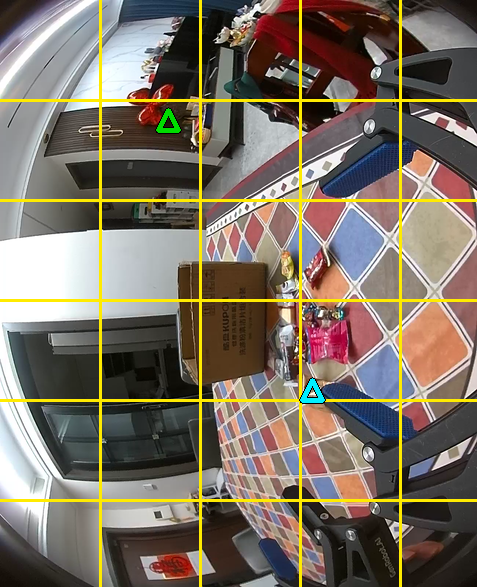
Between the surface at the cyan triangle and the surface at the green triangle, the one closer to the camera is the surface at the cyan triangle.
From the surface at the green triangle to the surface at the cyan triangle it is 289.9 centimeters.
